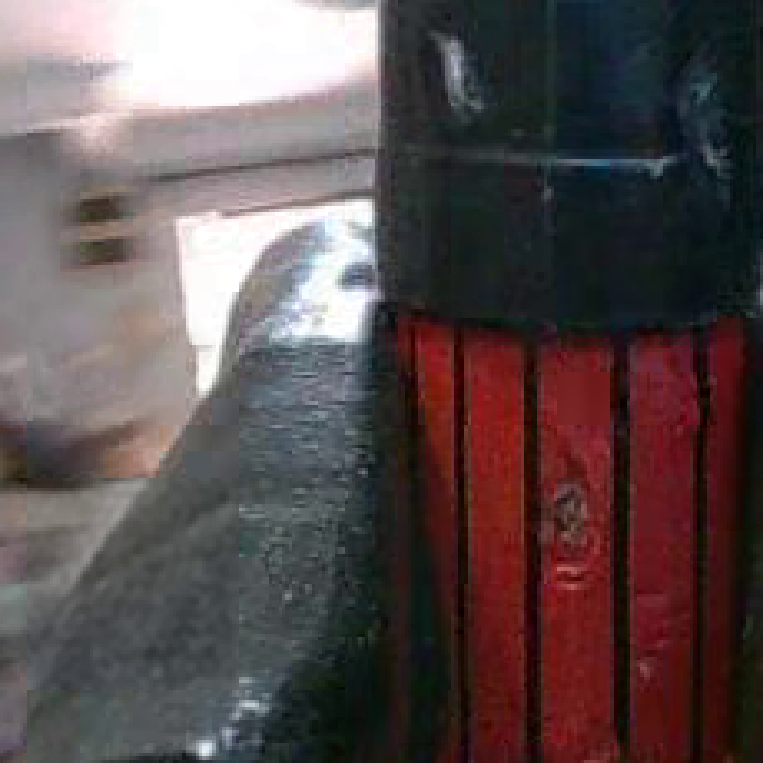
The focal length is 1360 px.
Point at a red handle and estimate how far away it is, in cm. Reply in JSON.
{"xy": [578, 459], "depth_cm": 7.2}
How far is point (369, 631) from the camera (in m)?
0.06
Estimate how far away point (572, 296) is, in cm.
7.1
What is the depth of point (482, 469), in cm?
7.4
